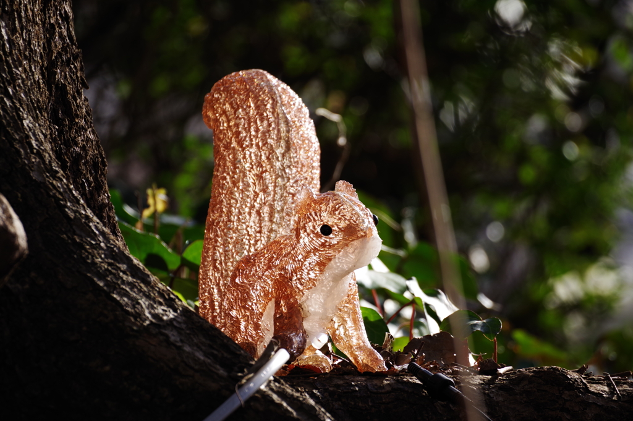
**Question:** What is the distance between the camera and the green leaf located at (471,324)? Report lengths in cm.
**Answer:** The camera is 77.8 centimeters from the green leaf located at (471,324).

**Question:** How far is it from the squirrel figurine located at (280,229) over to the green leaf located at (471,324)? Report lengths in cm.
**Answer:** It's about 21.3 centimeters.

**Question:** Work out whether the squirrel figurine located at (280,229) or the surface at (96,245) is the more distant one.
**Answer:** It's the squirrel figurine located at (280,229).

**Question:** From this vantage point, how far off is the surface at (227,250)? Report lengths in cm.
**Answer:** It's about 68.3 centimeters away.

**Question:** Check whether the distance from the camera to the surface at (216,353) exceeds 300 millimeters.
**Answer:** yes

